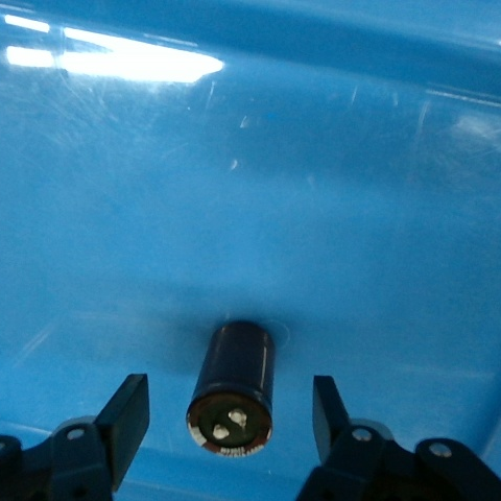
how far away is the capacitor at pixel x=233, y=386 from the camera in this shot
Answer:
140 mm.
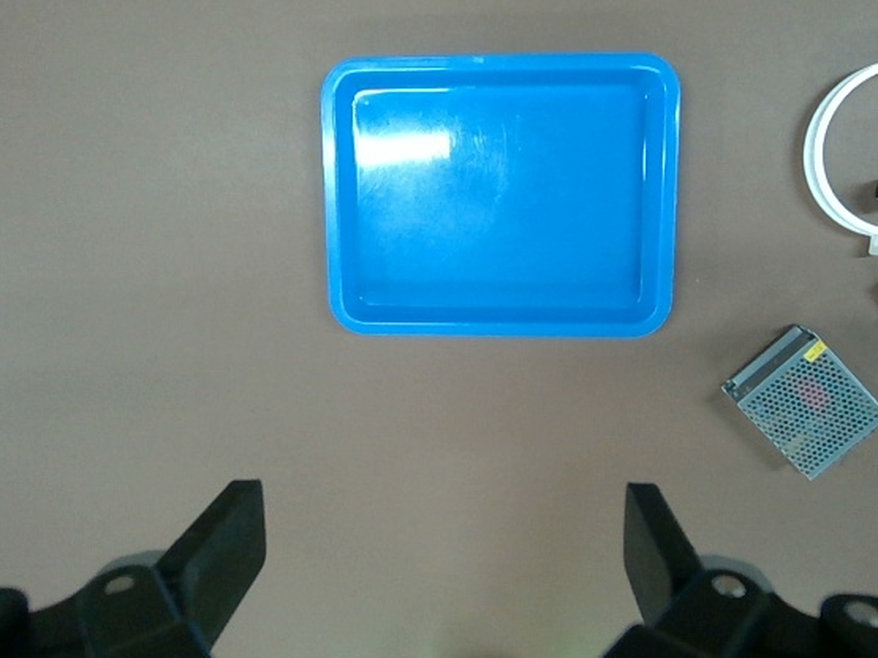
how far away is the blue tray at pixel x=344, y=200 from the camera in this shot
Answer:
602 mm.
